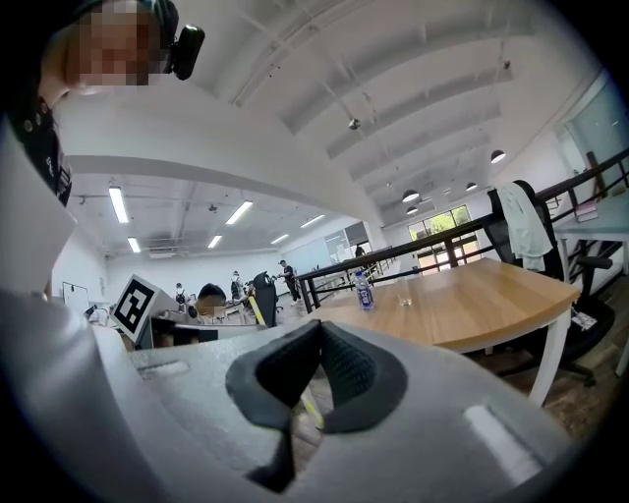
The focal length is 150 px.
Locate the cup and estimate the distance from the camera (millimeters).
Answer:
(404, 300), 630 millimeters

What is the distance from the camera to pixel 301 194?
2.333m

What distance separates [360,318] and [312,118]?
3.114 metres

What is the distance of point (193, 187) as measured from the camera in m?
2.654

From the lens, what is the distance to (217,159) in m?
1.311

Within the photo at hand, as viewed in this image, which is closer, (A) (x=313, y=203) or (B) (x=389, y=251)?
(B) (x=389, y=251)

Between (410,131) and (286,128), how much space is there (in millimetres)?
3290

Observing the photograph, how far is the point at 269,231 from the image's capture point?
623.6 cm

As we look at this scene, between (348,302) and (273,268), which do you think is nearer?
(348,302)

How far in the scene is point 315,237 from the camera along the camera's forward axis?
19.973 feet

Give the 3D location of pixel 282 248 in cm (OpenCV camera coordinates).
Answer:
(-147.0, -0.6, 635.8)

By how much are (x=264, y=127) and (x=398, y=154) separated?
4018 millimetres

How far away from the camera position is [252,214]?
5083mm

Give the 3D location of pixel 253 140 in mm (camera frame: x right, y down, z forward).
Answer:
(-891, -1510, 1735)

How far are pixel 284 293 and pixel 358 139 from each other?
605.6 cm

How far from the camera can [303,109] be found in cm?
218.6

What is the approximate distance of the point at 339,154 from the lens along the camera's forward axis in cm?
353.2

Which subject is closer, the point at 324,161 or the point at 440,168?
the point at 324,161
